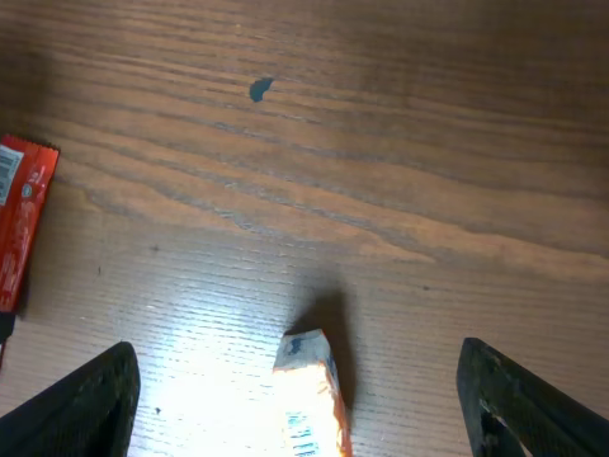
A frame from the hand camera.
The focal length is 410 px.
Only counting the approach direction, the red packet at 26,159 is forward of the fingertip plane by 6.6in.
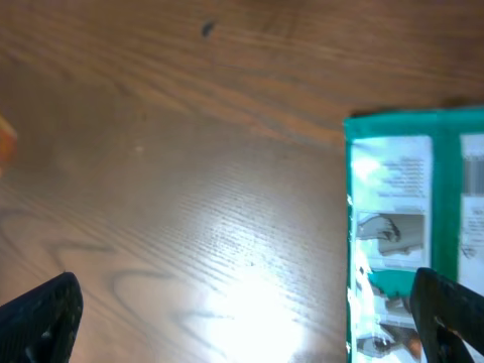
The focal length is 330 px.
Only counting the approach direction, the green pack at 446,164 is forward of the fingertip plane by 6.3in.
